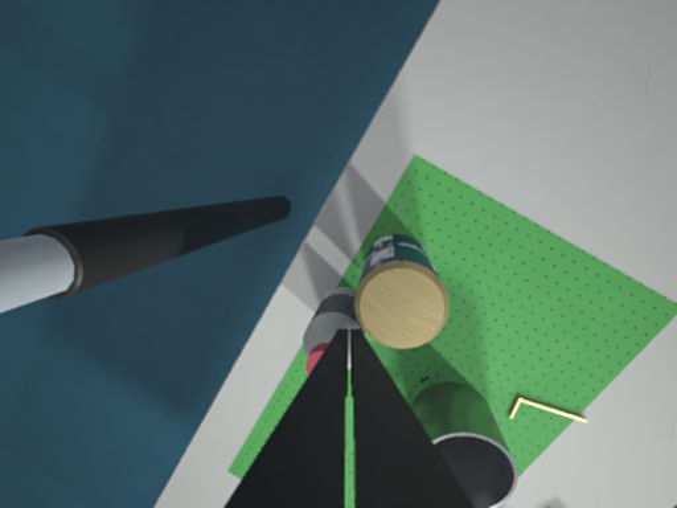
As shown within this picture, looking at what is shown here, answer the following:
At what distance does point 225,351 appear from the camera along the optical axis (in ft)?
4.54

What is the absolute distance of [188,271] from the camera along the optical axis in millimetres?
1324

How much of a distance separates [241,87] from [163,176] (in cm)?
46.3

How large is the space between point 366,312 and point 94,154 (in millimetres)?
1510

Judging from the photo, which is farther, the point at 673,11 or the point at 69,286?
the point at 69,286

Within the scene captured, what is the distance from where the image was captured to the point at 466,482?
33.2 cm

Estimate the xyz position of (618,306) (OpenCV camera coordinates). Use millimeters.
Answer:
(277, 52, 314)

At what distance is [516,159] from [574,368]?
0.23 metres

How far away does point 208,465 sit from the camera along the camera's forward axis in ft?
1.45

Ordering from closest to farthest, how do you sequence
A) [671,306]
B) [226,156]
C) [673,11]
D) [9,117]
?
[673,11], [671,306], [226,156], [9,117]

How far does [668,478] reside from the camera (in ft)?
1.14

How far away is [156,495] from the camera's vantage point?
5.395ft

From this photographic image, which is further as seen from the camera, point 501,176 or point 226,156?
point 226,156

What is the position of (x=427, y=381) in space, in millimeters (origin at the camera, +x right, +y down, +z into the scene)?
(102, 146, 363)

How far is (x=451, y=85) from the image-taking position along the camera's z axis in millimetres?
294

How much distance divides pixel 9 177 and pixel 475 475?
193.5 cm

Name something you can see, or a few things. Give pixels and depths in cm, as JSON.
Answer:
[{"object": "hex key", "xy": [544, 406], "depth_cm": 34.4}, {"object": "bottle", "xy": [328, 323], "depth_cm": 27.0}, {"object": "can", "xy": [401, 294], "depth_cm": 21.8}, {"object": "mug", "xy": [464, 453], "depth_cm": 36.5}]

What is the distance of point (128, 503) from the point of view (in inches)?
66.49
